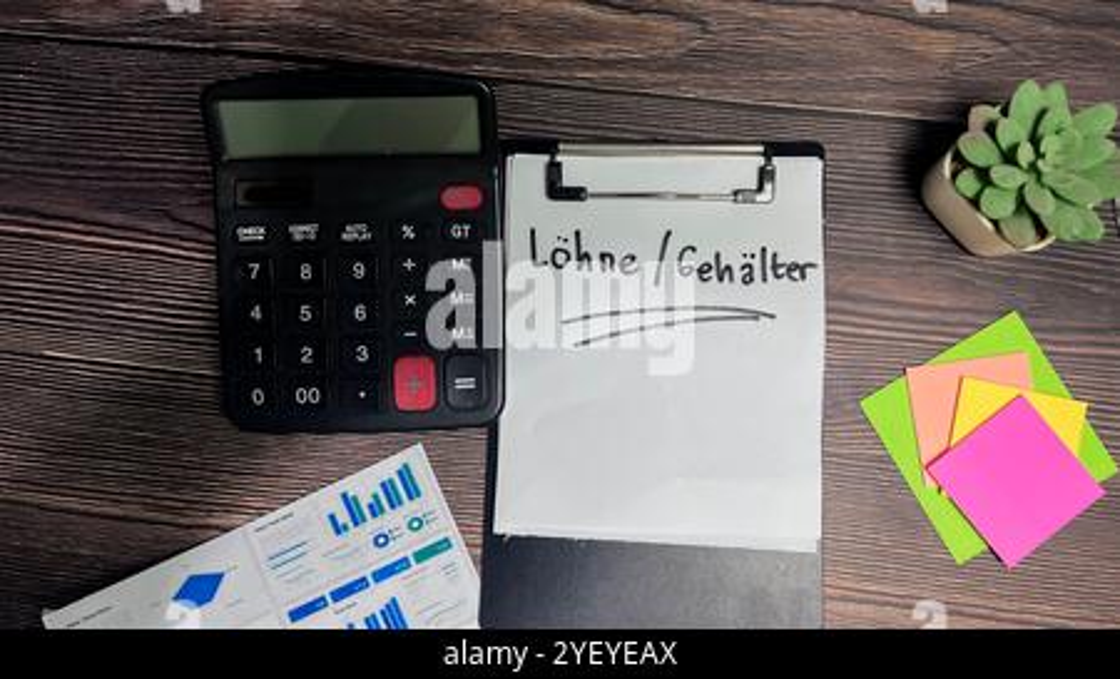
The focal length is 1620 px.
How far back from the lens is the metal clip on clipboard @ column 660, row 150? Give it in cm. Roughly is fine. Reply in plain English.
In this image, the depth of the metal clip on clipboard @ column 660, row 150 is roughly 73 cm.
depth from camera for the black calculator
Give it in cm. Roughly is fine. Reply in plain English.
The camera sees the black calculator at a depth of 71 cm.
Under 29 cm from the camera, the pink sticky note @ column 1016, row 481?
no
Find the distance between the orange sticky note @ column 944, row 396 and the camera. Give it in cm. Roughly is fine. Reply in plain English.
From the lens, the orange sticky note @ column 944, row 396 is about 73 cm away.
